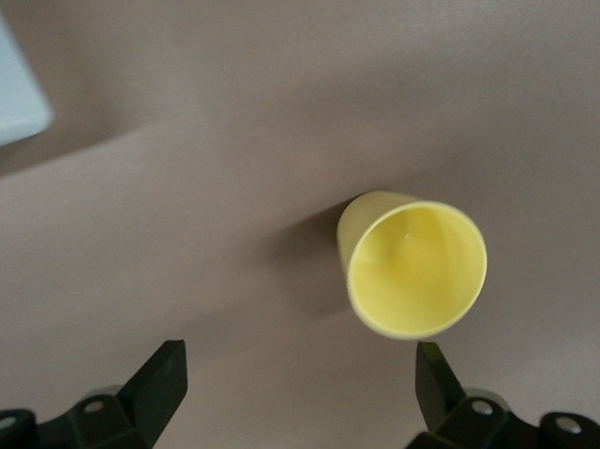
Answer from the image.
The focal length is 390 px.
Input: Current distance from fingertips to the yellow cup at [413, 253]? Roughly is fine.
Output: About 14 cm.
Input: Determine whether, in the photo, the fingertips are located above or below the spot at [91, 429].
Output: Above.
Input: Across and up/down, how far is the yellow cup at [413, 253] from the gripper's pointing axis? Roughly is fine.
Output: Right by 7 cm, up by 3 cm.
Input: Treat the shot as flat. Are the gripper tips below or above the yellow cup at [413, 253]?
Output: Below.
